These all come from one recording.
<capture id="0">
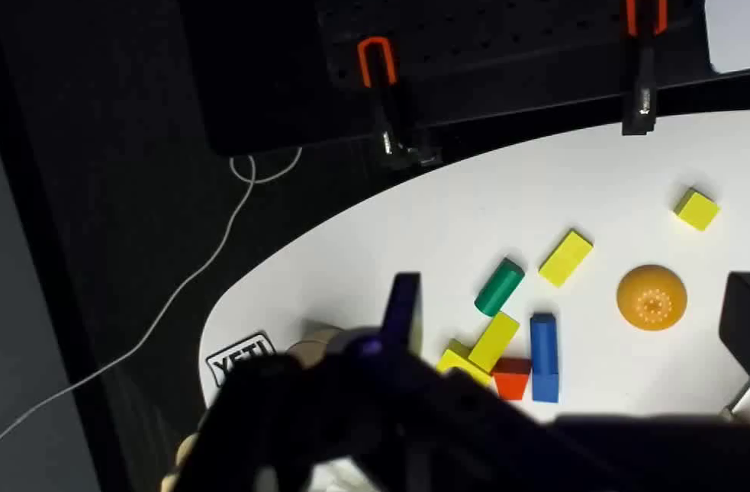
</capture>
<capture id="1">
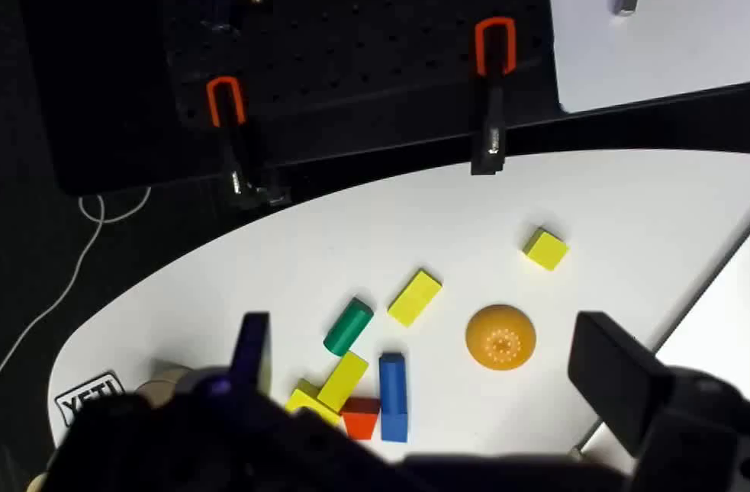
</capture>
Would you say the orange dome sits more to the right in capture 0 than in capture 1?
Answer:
Yes
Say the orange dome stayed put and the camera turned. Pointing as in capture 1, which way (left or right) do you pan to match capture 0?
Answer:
Left
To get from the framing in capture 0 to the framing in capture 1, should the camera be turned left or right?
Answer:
Right
